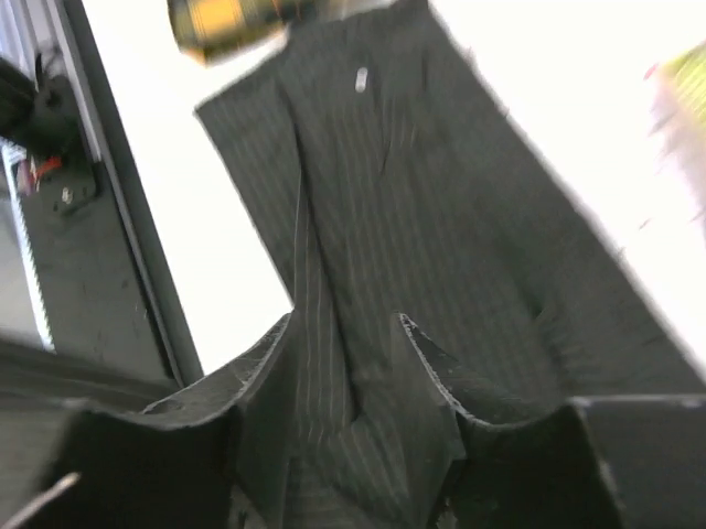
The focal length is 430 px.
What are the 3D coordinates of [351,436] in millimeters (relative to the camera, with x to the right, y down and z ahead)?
(0, 147, 368)

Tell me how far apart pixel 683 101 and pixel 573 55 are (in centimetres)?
11.7

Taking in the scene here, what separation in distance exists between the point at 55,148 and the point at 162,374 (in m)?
0.307

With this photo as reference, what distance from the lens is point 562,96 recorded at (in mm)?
426

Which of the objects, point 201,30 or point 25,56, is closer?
point 201,30

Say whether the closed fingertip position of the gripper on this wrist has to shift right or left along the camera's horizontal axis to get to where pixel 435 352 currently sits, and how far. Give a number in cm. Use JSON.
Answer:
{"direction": "right", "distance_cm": 2.3}

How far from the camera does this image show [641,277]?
372mm

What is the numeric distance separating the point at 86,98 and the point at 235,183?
0.259m

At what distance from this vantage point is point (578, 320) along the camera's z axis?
0.369 metres

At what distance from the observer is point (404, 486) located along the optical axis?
357 mm

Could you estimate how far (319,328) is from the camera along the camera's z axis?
15.98 inches

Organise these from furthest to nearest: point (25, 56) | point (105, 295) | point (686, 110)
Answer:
point (25, 56) > point (105, 295) > point (686, 110)

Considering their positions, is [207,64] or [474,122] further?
[207,64]

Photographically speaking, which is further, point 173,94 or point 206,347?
point 173,94

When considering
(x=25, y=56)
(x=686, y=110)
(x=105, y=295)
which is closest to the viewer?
(x=686, y=110)

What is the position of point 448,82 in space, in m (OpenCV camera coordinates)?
(0.101, -0.191, 0.446)

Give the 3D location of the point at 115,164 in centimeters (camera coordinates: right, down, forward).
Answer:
(-28.4, -12.2, 51.6)

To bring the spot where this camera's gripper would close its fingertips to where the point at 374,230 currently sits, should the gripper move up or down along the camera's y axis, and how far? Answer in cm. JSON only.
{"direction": "up", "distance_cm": 5.4}

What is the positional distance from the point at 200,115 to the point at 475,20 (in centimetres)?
32.8

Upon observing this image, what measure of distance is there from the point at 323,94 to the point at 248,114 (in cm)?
8.8

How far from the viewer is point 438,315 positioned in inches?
15.20

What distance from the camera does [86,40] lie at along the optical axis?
576 mm

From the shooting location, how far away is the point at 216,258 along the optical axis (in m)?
0.457

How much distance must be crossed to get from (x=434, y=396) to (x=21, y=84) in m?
0.547

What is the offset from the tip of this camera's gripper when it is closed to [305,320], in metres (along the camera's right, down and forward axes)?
(-0.042, 0.031, 0.262)

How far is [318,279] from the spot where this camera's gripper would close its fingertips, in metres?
0.273

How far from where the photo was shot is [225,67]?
0.513 m
